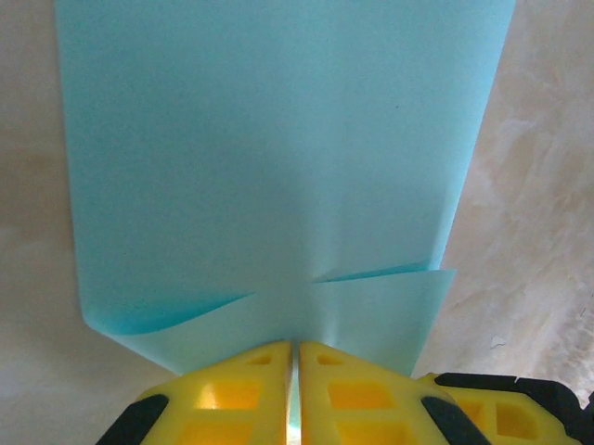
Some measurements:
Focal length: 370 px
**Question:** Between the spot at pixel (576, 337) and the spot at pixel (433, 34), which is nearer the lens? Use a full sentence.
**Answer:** The spot at pixel (433, 34) and the spot at pixel (576, 337) differ in depth, and the closer of them is the spot at pixel (433, 34).

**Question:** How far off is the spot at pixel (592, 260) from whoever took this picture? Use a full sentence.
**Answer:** From the look of it, the spot at pixel (592, 260) is 8.2 inches from the camera.

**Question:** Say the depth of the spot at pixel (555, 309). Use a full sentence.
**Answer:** The camera depth at the spot at pixel (555, 309) is 7.9 inches.

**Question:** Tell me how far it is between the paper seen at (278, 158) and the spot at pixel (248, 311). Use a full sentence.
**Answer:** The paper seen at (278, 158) and the spot at pixel (248, 311) sit about 1.4 inches from each other.

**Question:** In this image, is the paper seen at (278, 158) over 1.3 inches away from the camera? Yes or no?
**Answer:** Yes.

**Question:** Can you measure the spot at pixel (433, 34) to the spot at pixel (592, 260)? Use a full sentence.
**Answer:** The spot at pixel (592, 260) lies at a distance from the spot at pixel (433, 34) of about 7.8 inches.

